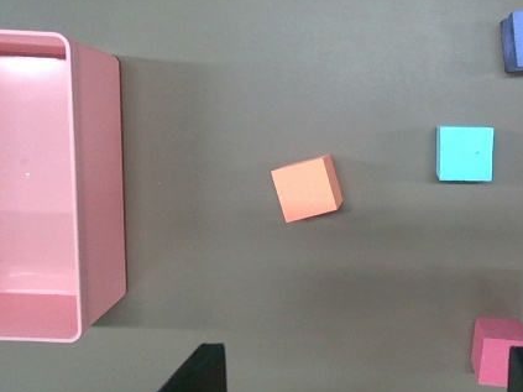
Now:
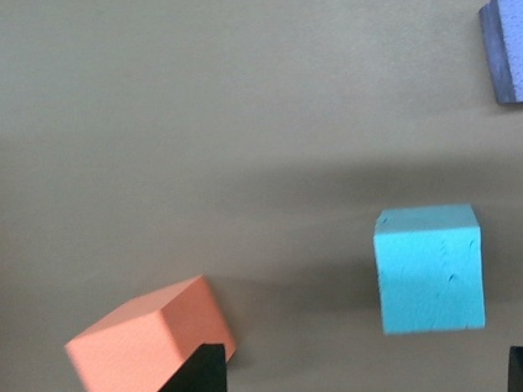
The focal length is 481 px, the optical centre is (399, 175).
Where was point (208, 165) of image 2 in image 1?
[342, 90]
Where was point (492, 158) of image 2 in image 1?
[500, 102]
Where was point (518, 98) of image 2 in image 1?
[518, 65]
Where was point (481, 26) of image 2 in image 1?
[501, 30]
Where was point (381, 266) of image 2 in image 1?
[442, 143]
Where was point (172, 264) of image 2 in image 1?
[313, 146]
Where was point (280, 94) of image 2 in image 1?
[388, 55]
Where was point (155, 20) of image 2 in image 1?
[324, 7]
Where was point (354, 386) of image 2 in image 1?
[408, 228]
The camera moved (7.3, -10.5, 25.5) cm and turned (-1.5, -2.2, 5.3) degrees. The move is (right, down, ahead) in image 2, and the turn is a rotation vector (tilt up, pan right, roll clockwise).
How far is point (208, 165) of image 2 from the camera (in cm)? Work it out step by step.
In image 1: (342, 90)
Lens distortion: small
Corrected for the turn = (342, 90) rotated by (1.5, 2.2, -5.3) degrees = (352, 82)
Disparity in x = 352 - 208 = 144 px
Pixels from centre = 352 - 399 = -47 px
Depth = (focal length * move right - pixels from centre * move ahead) / disparity = (481 * 7.3 - (-47) * 25.5) / 144 = (3511.3 - (-1198.5)) / 144 = 4709.8 / 144 = 32.7 cm
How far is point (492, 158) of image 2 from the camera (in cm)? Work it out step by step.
In image 1: (500, 102)
Lens distortion: small
Corrected for the turn = (500, 102) rotated by (1.5, 2.2, -5.3) degrees = (512, 78)
Disparity in y = 78 - 158 = -80 px
Pixels from centre = 78 - 175 = -97 px
Depth = (focal length * move down - pixels from centre * move ahead) / disparity = (481 * (-10.5) - (-97) * 25.5) / (-80) = (-5050.5 - (-2473.5)) / (-80) = -2577 / (-80) = 32.2 cm
